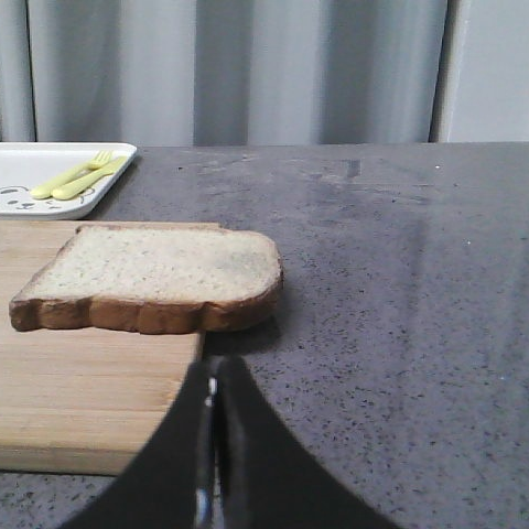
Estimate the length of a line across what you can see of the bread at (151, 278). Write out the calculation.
Physical size ≈ 13.7 cm
Edges: (32, 278), (281, 278)
Size in the image = 281 − 32 = 249 px
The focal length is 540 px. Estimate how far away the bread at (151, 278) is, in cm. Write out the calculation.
Depth = focal length × physical size ÷ size in the image = 540 × 13.7 ÷ 249 = 29.7 cm
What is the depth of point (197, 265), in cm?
31.5
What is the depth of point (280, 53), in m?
0.735
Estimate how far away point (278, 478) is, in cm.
7.0
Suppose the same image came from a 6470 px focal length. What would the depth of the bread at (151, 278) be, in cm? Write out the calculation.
Depth = focal length × physical size ÷ size in the image = 6470 × 13.7 ÷ 249 = 356.0 cm
